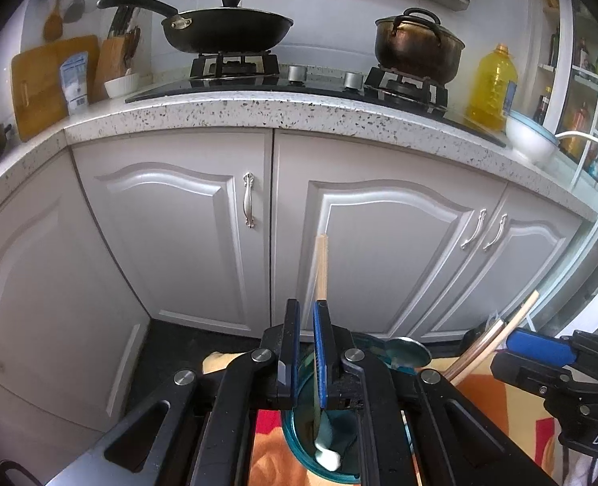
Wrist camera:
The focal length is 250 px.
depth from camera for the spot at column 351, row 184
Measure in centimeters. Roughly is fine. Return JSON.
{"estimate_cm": 38}
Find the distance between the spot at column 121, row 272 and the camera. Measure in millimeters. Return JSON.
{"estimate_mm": 583}
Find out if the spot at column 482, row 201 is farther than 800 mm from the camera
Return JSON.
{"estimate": false}
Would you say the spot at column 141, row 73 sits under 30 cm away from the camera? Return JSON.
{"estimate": false}
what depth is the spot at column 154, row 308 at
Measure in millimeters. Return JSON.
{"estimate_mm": 710}
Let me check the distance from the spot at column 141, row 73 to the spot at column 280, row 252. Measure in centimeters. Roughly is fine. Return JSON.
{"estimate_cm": 82}
